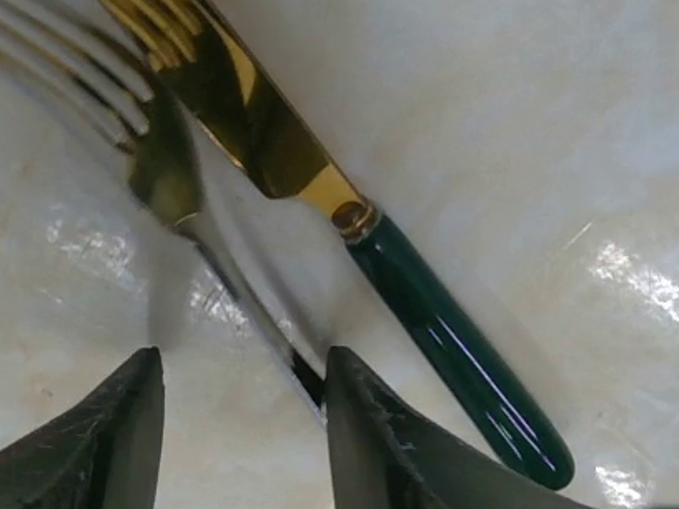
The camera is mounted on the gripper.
| nearest to cam (the gold fork located at 57,40|the point at 606,232) | gold fork located at 57,40 |
| true distance the point at 606,232 to the gold fork located at 57,40 (inches) | 4.1 |
| depth of the green handle located at 456,340 (inches) | 5.7 |
| the point at 247,107 camera depth (inches) | 4.7 |
